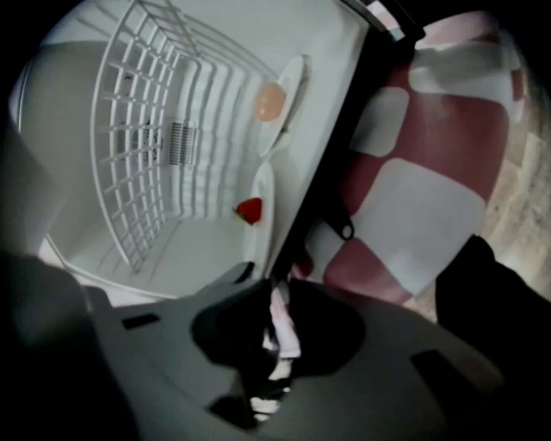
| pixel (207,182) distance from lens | 268 millimetres |
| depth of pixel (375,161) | 92 millimetres |
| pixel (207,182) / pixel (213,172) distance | 27 millimetres |
